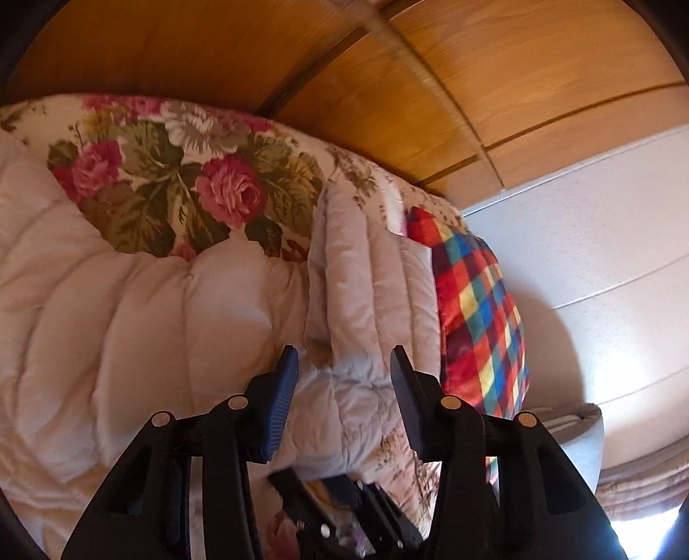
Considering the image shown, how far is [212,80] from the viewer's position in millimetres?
169

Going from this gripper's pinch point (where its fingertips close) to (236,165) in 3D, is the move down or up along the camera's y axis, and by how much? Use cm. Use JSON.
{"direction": "up", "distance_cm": 13.4}

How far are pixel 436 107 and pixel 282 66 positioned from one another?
222 millimetres

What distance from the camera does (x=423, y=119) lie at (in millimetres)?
324

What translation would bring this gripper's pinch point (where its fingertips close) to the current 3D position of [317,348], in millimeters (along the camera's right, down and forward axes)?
(-15, 0, 18)

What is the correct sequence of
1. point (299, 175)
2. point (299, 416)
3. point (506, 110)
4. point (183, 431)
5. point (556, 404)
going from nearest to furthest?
point (183, 431), point (299, 416), point (299, 175), point (506, 110), point (556, 404)

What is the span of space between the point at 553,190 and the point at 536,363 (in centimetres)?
61.3

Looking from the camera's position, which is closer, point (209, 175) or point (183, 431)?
point (183, 431)

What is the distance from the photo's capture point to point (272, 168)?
0.704ft

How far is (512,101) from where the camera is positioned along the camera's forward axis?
280mm

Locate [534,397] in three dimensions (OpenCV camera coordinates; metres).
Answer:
(0.728, 0.422, 0.769)

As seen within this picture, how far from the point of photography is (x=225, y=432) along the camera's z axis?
0.061 metres

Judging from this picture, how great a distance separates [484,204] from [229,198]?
2.867ft

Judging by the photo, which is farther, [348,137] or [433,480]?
[348,137]

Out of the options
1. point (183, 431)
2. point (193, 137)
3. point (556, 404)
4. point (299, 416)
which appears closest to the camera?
point (183, 431)

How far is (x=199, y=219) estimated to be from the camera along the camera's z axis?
15.8 cm

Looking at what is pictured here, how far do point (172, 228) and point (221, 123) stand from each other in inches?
4.40

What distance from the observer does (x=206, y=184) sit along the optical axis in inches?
6.51

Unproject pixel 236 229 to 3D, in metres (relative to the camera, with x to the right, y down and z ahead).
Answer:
(-0.079, -0.042, 0.179)

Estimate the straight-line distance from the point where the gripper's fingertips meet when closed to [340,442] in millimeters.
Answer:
57

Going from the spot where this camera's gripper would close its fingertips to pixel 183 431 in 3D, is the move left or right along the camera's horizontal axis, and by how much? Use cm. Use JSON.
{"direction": "left", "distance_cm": 5.0}

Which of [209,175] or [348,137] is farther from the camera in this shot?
[348,137]

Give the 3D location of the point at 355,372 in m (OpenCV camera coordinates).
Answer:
(0.006, 0.048, 0.146)

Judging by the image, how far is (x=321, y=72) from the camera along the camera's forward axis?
0.206 meters

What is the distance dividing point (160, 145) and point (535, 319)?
1.031 m

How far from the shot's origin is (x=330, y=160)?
0.932ft

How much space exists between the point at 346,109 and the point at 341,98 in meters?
0.022
